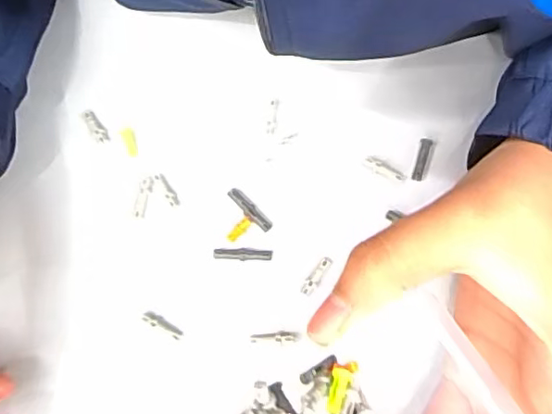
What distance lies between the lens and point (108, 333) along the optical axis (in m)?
0.25

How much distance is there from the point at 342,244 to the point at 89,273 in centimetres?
11.1

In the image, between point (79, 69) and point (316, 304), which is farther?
point (79, 69)

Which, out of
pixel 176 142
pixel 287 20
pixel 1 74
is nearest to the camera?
pixel 287 20

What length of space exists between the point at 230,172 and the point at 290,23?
0.278 feet

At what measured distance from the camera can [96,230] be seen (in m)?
0.27

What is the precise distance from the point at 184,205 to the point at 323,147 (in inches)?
2.65

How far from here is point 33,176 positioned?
0.885 ft

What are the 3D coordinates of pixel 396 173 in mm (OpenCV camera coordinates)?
(54, -15, 259)

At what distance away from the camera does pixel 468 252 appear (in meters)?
0.17

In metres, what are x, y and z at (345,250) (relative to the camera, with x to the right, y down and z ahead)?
(0.030, 0.019, 0.252)

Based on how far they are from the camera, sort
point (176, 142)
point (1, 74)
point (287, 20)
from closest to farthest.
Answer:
1. point (287, 20)
2. point (1, 74)
3. point (176, 142)

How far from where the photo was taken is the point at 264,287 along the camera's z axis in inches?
9.80

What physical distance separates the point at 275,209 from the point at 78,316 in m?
0.10

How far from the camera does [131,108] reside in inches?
10.84

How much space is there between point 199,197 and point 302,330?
7.3 centimetres

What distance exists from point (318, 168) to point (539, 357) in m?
0.13

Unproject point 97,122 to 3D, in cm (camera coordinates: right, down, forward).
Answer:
(-8.2, -3.9, 27.2)

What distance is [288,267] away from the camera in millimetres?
251

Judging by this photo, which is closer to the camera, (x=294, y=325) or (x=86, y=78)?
(x=294, y=325)

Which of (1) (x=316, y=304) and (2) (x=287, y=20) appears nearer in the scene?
(2) (x=287, y=20)

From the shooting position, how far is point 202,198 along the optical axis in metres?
0.26

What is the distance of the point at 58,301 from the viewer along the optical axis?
0.846ft
